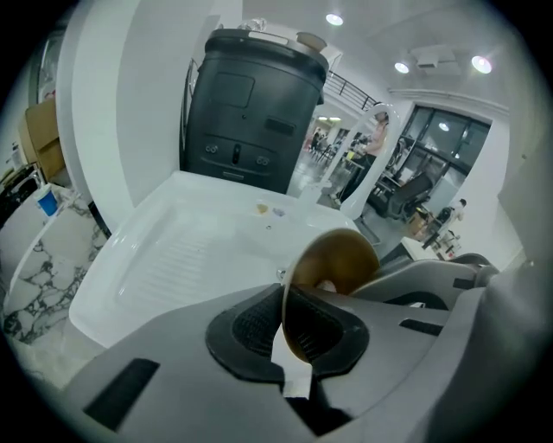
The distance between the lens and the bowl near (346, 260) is 0.131m.
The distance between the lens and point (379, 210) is 1.106m.
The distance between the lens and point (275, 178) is 0.617m.
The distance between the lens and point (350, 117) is 3.727m.
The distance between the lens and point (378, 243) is 1.579m.
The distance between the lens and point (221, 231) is 0.339m.
